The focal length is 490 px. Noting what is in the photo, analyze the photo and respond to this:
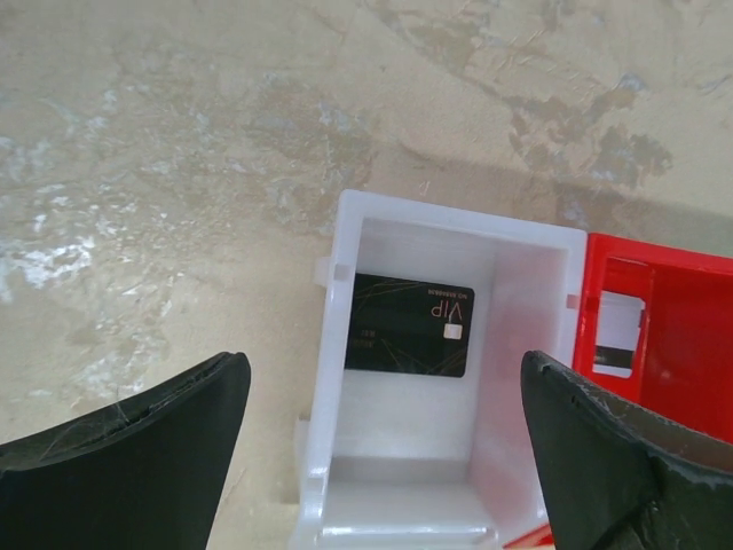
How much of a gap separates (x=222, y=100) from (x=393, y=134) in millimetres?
96

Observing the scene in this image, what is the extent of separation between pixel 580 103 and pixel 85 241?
0.304 meters

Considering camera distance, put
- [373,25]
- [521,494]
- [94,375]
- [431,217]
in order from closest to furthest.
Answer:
[431,217] → [521,494] → [94,375] → [373,25]

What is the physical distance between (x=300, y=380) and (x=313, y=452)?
0.078 meters

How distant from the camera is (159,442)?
0.097 meters

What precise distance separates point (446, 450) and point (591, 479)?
0.221 m

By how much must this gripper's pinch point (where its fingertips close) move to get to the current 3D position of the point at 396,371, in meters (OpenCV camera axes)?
(0.013, 0.031, 0.141)

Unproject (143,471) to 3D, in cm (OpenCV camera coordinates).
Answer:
(-4.0, 3.6, 9.2)

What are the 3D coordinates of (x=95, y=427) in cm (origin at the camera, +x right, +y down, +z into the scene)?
(-4.7, 2.6, 8.9)

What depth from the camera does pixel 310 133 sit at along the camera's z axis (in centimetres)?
28.2

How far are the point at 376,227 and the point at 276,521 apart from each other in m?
0.177

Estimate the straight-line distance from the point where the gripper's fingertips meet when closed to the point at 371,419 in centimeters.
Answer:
15.4

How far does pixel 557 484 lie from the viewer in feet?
0.360

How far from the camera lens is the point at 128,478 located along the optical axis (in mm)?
87

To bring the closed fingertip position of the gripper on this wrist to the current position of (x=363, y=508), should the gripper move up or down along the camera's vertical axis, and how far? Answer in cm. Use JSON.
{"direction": "down", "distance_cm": 9.8}

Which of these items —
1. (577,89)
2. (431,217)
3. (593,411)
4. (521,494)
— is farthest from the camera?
(577,89)

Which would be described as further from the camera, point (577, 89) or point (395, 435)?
point (577, 89)

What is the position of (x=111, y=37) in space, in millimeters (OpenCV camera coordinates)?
(-129, -121, 262)

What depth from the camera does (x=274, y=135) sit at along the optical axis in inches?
10.94

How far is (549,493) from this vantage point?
11.6 centimetres

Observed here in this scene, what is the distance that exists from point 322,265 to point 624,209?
20.8 centimetres

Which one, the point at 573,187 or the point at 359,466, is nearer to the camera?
the point at 359,466

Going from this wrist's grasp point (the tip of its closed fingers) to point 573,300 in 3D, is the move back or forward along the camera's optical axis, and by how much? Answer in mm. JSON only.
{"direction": "forward", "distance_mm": 79}

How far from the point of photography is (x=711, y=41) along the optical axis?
334 mm

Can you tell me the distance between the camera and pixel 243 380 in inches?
5.74

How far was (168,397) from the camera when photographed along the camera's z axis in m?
0.105

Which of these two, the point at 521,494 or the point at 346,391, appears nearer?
the point at 521,494
